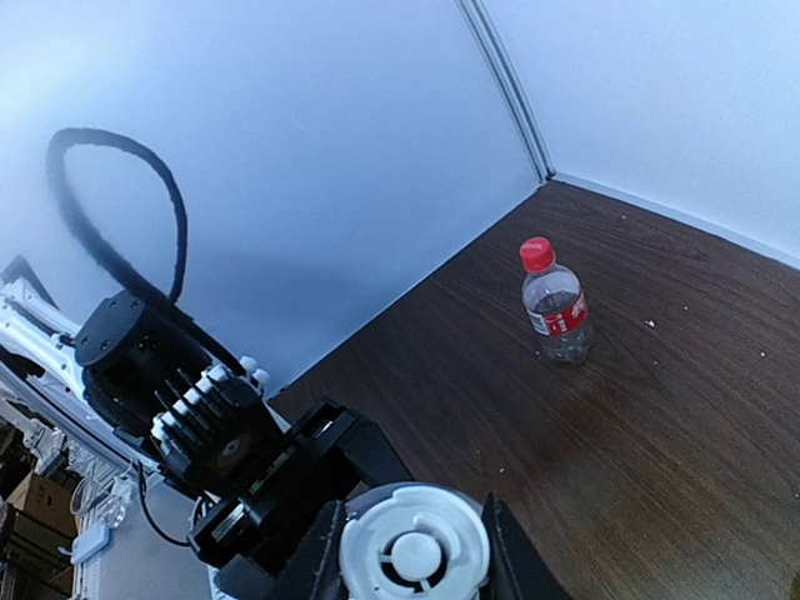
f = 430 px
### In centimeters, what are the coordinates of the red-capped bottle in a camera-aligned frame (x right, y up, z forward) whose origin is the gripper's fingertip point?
14.1, 5.1, 30.0

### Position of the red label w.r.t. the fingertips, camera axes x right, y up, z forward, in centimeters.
15.7, 3.0, 30.9

